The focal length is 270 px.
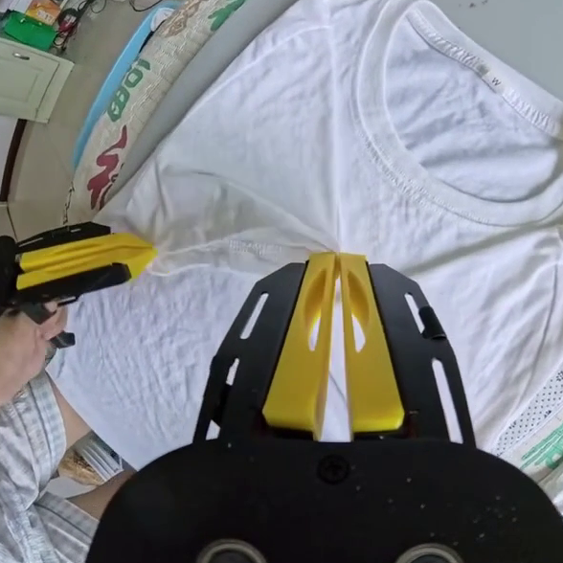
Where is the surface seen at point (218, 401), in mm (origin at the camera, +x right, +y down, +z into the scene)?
(-18, 32, 69)

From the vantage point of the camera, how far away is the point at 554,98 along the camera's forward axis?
0.294 ft

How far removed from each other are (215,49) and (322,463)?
28.6cm

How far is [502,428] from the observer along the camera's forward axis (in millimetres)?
159

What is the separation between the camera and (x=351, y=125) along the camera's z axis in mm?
157

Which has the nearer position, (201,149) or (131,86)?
(201,149)

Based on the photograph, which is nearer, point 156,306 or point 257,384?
point 257,384

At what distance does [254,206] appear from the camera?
0.634 feet

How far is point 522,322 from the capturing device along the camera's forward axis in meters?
0.14

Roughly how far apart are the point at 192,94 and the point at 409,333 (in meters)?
0.25

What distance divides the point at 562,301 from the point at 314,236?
0.629 feet

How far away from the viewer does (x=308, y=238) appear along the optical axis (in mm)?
183

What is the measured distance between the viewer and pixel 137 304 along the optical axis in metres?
0.26

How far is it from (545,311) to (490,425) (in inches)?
4.19

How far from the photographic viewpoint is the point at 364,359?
71 mm

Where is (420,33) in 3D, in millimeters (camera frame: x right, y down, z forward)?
(90, -177, 122)

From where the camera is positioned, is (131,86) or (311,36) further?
(131,86)

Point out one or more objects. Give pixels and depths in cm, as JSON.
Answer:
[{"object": "shirt", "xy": [336, 112], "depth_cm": 15.9}]
